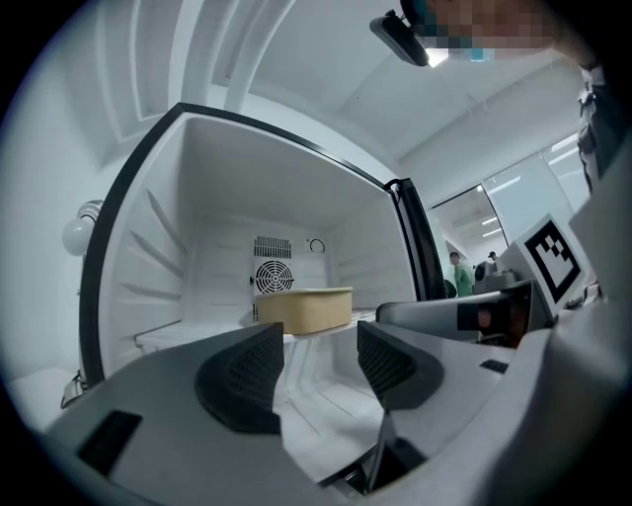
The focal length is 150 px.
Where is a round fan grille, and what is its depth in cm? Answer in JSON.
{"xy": [273, 277], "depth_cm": 31.6}
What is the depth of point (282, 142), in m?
0.169
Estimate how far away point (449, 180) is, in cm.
173.6
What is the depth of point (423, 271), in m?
0.241
